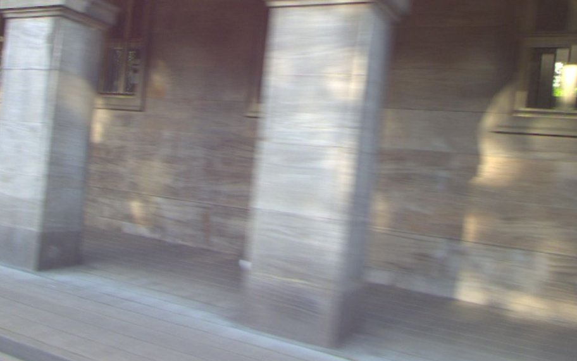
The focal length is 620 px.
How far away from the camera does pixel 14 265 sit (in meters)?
7.03

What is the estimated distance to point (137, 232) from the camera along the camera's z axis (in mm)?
10566

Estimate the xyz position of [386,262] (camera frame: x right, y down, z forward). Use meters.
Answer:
(1.32, 1.08, 8.76)

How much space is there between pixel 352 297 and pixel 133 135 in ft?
20.7

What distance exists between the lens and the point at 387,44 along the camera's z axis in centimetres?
589

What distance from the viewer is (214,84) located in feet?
33.0

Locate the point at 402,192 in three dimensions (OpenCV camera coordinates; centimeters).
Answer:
(154, 16, 873)

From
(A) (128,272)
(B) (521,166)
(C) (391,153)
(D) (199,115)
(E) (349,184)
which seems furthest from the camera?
(D) (199,115)

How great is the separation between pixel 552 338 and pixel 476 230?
1.73 metres

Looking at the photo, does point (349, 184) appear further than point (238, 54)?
No

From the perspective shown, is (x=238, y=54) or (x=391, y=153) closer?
(x=391, y=153)

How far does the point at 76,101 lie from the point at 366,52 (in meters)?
3.68

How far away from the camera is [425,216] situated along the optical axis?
8.56 meters

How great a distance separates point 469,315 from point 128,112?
21.2ft

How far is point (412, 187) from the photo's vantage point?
8676 mm

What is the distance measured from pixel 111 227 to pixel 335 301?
6.53 m

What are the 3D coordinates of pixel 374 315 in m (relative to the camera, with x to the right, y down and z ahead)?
(0.93, 1.41, 6.96)

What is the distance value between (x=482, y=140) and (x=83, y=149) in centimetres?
505

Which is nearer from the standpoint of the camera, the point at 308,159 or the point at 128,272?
the point at 308,159

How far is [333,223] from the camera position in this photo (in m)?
5.41

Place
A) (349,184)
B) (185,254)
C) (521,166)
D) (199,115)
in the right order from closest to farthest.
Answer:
(349,184), (521,166), (185,254), (199,115)

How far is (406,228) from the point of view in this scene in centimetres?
868

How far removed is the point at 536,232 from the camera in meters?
8.00
